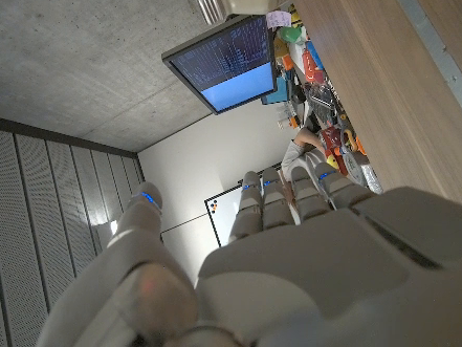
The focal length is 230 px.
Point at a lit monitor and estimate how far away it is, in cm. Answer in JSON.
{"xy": [221, 59], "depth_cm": 87.8}
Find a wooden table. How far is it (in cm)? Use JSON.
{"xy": [410, 70], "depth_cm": 25.5}
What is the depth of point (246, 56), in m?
0.911
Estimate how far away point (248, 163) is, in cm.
227.5
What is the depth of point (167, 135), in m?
2.571
